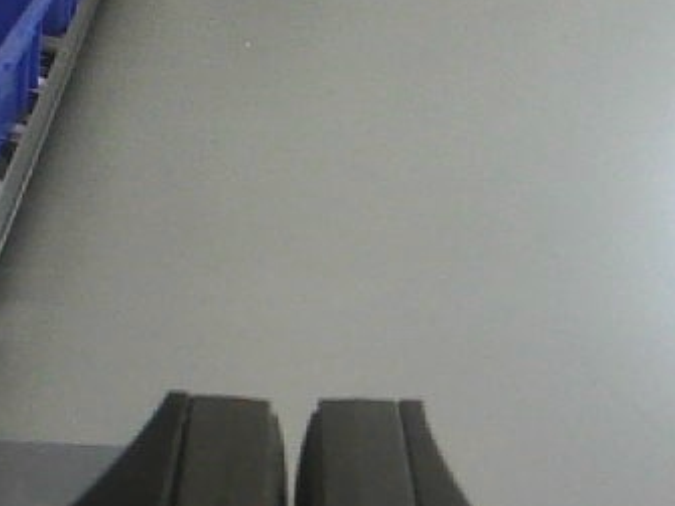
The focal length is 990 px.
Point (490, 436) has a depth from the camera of 1.4 meters.
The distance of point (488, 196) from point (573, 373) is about 0.4 meters.
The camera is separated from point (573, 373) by 1.4 meters.
